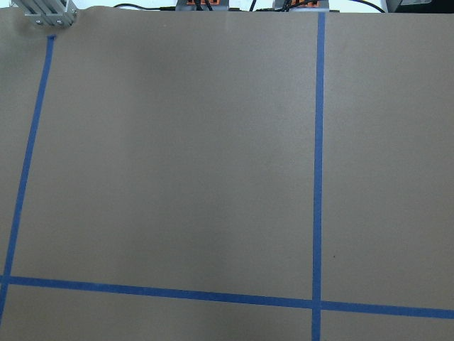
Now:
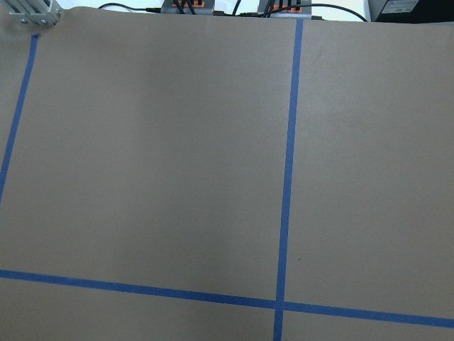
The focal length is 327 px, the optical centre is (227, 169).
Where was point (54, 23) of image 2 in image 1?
[71, 23]
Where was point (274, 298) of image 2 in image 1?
[310, 298]
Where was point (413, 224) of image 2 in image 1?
[449, 216]
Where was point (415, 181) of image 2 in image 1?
[449, 172]
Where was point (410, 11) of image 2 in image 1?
[429, 2]
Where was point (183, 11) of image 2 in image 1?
[201, 8]
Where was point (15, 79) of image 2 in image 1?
[32, 81]
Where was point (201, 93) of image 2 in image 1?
[224, 90]
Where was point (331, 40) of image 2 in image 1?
[355, 32]
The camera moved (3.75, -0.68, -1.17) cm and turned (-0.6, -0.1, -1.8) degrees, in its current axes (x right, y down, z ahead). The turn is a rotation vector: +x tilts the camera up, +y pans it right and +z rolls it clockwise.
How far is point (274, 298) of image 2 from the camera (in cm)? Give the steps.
Same point in image 1: (310, 298)
Lens distortion: small
Corrected for the turn = (310, 298) rotated by (0.6, 0.1, 1.8) degrees = (306, 297)
Disparity in x = 306 − 274 = 32 px
Pixels from centre = 306 − 227 = 79 px
Depth = (focal length × move right − pixels from centre × move ahead) / disparity = (327 × 3.75 − 79 × (-1.17)) / 32 = (1226.25 − (-92.43)) / 32 = 1318.68 / 32 = 41.2 cm
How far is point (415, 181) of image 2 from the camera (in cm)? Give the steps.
Same point in image 1: (449, 172)
Lens distortion: small
Corrected for the turn = (449, 172) rotated by (0.6, 0.1, 1.8) degrees = (450, 176)
Disparity in x = 450 − 415 = 35 px
Pixels from centre = 450 − 227 = 223 px
Depth = (focal length × move right − pixels from centre × move ahead) / disparity = (327 × 3.75 − 223 × (-1.17)) / 35 = (1226.25 − (-260.91)) / 35 = 1487.16 / 35 = 42.5 cm
